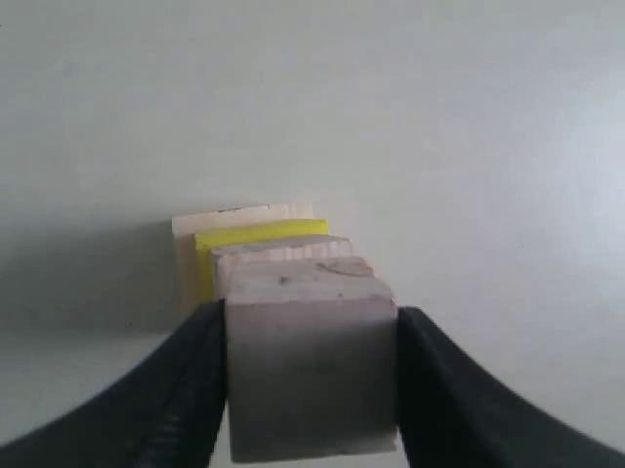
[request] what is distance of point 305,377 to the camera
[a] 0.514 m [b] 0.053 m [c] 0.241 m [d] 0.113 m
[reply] d
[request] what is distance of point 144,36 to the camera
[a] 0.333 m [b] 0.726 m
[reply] a
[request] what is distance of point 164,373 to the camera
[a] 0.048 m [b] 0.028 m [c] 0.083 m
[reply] c
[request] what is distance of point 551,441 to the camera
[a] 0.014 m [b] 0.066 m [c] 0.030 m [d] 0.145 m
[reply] b
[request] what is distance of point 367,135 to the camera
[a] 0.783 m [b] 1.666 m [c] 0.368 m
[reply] c
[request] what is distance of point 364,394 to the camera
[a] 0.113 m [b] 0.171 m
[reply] a
